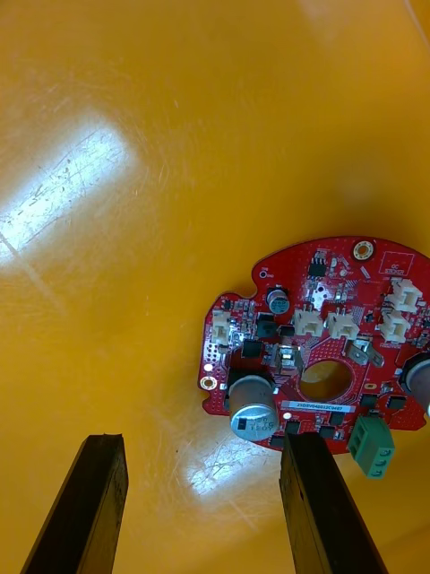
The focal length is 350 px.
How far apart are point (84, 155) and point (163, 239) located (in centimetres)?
3.8

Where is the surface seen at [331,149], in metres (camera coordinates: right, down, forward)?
(0.041, -0.042, 0.114)

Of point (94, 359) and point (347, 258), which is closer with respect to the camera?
point (347, 258)

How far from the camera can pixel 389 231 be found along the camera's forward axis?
0.394ft

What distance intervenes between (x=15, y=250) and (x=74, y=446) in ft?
0.266

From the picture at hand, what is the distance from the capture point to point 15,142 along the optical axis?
0.114 meters

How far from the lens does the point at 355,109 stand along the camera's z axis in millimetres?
111

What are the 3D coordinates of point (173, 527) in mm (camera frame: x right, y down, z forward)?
(-14, 108, 151)

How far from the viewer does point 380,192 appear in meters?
0.117

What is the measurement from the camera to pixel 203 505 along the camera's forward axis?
0.148m

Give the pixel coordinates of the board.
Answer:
[313, 349]

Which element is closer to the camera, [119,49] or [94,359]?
[119,49]

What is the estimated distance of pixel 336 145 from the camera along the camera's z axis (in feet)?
0.374

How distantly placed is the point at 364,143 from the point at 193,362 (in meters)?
0.096

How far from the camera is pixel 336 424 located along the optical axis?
0.442 ft

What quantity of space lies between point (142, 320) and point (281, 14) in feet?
0.355

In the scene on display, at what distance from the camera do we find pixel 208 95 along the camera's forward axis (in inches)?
4.36
